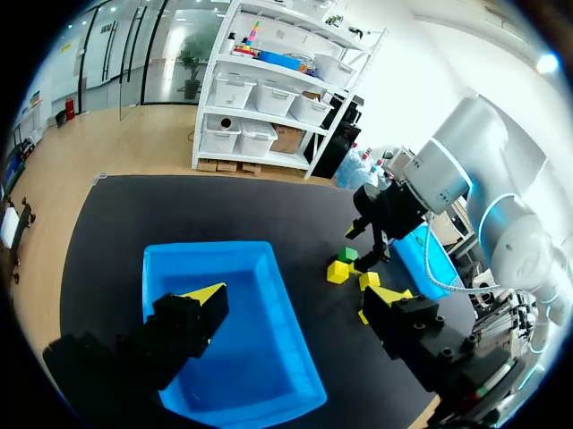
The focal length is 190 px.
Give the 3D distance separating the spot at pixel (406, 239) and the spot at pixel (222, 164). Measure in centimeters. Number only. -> 148.0
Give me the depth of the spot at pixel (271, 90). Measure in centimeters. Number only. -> 112.0
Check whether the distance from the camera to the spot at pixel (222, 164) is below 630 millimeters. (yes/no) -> No.
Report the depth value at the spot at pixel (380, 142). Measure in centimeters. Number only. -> 259.1
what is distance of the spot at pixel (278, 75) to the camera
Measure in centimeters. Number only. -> 136.7
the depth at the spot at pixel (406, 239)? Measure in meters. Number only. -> 0.448
